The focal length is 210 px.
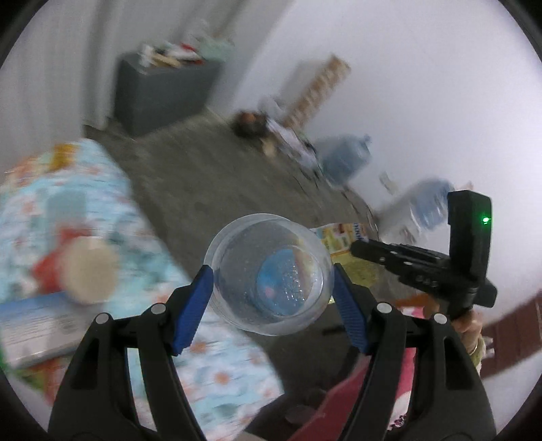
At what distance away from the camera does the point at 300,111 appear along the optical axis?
4.684 ft

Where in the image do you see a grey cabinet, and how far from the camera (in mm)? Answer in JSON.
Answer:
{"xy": [163, 92], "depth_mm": 806}

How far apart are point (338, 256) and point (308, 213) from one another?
3.510 feet

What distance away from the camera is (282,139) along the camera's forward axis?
140.3 cm

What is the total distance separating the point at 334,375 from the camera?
0.767 meters

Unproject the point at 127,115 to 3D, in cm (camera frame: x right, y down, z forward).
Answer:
(-76.0, -53.1, 81.0)

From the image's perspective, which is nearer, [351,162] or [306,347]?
[306,347]

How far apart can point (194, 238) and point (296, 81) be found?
4.844ft

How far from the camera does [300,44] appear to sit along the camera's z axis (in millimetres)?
1129

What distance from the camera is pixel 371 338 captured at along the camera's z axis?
60mm

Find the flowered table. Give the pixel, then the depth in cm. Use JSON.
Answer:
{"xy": [164, 271], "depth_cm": 27.0}

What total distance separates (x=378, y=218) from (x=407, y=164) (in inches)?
22.56

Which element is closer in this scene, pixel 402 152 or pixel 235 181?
pixel 235 181

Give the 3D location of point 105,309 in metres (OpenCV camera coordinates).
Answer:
(-0.221, 0.123, 0.190)

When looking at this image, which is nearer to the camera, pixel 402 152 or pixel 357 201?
pixel 402 152

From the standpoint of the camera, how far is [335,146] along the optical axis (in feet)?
5.170

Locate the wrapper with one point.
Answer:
(342,234)

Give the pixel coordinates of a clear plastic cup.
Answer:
(269,271)

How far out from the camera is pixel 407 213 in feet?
4.610

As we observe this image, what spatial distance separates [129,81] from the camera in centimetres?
66.3

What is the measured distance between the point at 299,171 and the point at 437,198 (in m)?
1.078
